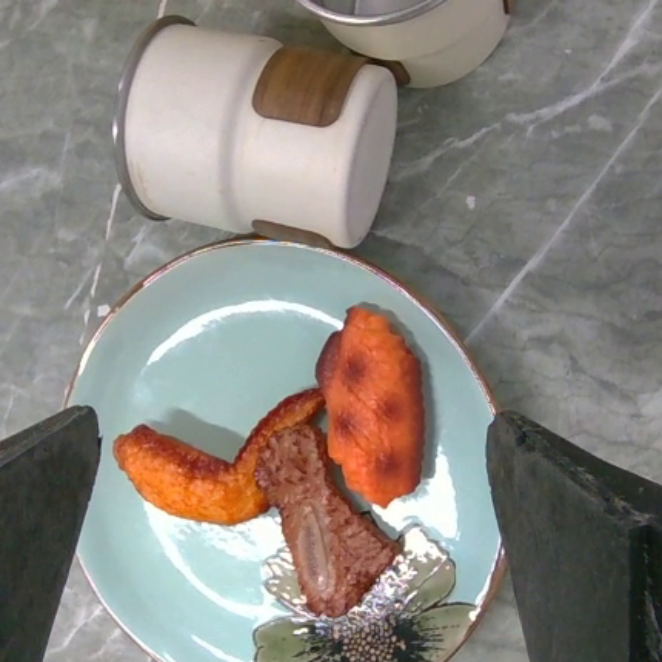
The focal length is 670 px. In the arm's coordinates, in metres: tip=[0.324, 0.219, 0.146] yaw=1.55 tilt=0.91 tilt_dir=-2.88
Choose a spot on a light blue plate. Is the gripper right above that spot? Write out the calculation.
Light blue plate: pixel (202, 348)
Spot straight below the gripper: (402, 385)
Gap right in the picture ≈ -0.093 m
Gap up in the picture ≈ 0.013 m
Picture right, in the arm's axes = (cos(yaw), sin(yaw)) = (cos(1.55), sin(1.55)) = (0.021, 1.000)
Picture up, in the arm's axes = (-sin(yaw), cos(yaw)) = (-1.000, 0.021)
Move = gap right * picture right + gap up * picture up = -0.093 * (0.021, 1.000) + 0.013 * (-1.000, 0.021) = (-0.015, -0.093) m
Goal = tip + move = (0.324, 0.219) + (-0.015, -0.093) = (0.309, 0.126) m
Distance to move = sqrt((-0.015)^2 + (-0.093)^2) = 0.094 m
Lined up (within 0.02 m)? 0.094 >= 0.02, so no
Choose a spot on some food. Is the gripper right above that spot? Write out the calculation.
Food: pixel (344, 550)
Spot straight below the gripper: (402, 385)
Gap right in the picture ≈ -0.026 m
Gap up in the picture ≈ -0.068 m
Picture right, in the arm's axes = (cos(yaw), sin(yaw)) = (cos(1.55), sin(1.55)) = (0.021, 1.000)
Picture up, in the arm's axes = (-sin(yaw), cos(yaw)) = (-1.000, 0.021)
Move = gap right * picture right + gap up * picture up = -0.026 * (0.021, 1.000) + (-0.068) * (-1.000, 0.021) = (0.067, -0.027) m
Goal = tip + move = (0.324, 0.219) + (0.067, -0.027) = (0.391, 0.192) m
Distance to move = sqrt(0.067^2 + (-0.027)^2) = 0.072 m
Lined up (within 0.02 m)? 0.072 >= 0.02, so no
